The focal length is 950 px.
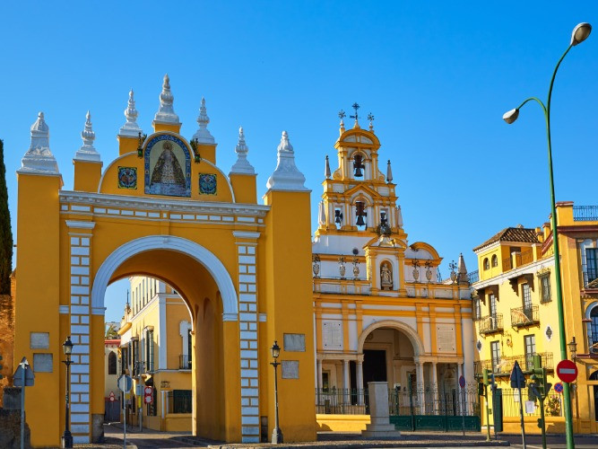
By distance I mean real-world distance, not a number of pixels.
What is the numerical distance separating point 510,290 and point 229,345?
23.6m

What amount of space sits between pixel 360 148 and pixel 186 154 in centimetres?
2681

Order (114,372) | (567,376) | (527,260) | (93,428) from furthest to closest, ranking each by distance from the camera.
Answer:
(114,372)
(527,260)
(93,428)
(567,376)

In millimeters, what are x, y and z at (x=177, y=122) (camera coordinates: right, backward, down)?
(-4095, -32103, -3443)

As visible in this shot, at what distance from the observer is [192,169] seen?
103ft

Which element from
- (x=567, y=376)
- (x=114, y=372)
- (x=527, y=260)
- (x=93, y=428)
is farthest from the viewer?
(x=114, y=372)

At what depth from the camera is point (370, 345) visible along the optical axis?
56032 millimetres

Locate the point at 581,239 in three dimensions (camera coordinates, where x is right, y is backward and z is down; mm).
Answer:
(12959, -43806, 679)

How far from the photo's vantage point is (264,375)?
101ft

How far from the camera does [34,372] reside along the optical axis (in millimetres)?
28052

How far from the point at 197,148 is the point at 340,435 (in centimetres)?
1205

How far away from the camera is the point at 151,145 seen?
31.2m

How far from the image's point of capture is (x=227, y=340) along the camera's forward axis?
30799 millimetres

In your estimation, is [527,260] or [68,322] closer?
[68,322]

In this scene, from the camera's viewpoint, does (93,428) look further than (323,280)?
No

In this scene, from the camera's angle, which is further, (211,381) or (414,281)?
(414,281)

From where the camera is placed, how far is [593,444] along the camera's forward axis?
32766 mm

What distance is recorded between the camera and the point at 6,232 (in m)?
32.8

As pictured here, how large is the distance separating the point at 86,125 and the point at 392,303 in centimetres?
2715

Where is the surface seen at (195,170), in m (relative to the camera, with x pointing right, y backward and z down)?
(-3.43, -31.55, -1.80)

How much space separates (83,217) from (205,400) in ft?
29.2

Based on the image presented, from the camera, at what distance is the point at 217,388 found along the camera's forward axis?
3253 cm

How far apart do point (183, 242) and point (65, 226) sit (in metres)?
3.84
